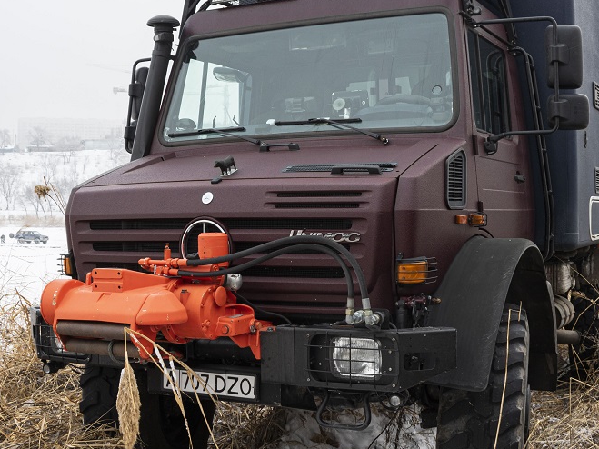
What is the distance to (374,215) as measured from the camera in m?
3.37

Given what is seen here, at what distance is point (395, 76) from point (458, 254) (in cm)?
101

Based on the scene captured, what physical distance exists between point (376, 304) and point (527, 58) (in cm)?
226

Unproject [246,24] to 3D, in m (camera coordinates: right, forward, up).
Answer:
(-0.30, 4.61, 1.16)

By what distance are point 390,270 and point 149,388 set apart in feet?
4.13

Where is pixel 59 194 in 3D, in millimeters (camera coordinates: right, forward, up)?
(-1668, 5619, 214)

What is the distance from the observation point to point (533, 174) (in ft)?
16.8

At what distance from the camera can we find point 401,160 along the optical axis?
3.64 metres

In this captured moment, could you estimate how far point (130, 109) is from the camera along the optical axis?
16.8 ft

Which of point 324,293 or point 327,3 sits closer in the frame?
point 324,293

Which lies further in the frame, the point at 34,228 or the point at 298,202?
the point at 34,228

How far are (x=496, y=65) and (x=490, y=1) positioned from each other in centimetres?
55

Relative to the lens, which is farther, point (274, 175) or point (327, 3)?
point (327, 3)

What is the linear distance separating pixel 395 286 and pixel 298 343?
52 centimetres

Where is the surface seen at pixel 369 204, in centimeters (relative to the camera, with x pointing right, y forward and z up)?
(30, 338, 8)

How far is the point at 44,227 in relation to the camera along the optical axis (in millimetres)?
10219

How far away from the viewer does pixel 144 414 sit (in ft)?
14.3

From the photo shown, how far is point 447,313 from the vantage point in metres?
3.49

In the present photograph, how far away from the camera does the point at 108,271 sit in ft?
11.6

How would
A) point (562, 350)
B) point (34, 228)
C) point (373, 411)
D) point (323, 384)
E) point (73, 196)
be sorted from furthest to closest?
point (34, 228), point (562, 350), point (373, 411), point (73, 196), point (323, 384)

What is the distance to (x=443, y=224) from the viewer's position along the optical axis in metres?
3.68

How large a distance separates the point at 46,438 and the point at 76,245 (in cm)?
116

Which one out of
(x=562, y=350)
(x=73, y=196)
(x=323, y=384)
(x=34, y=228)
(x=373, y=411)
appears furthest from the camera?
(x=34, y=228)
